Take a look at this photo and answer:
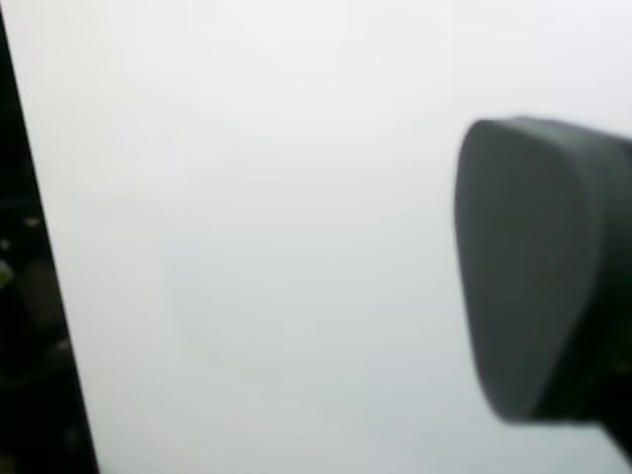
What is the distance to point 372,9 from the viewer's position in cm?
28.3

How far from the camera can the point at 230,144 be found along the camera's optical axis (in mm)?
333

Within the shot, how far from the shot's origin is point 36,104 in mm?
452

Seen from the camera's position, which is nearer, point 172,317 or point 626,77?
point 626,77

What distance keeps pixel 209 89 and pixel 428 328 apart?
15.8 cm

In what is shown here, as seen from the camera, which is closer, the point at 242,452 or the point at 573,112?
the point at 573,112

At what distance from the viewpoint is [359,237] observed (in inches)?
11.26

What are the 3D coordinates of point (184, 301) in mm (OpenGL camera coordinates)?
(-66, -32, -353)

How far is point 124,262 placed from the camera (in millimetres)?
385

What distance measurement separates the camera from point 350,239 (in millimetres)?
289

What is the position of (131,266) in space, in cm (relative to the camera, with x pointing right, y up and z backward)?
(-10.1, -1.6, -38.1)

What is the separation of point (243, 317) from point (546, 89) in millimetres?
160

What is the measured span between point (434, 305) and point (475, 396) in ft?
0.110

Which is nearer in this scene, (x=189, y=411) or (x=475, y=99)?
(x=475, y=99)

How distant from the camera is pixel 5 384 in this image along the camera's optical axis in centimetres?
106.6

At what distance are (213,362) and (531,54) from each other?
0.193 m

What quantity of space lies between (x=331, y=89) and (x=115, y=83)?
157 millimetres

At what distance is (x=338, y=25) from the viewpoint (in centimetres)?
29.3

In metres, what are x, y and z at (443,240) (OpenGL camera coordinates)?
(0.044, -0.001, -0.264)

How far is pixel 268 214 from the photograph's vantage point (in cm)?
31.7

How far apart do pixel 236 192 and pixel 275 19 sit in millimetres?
79
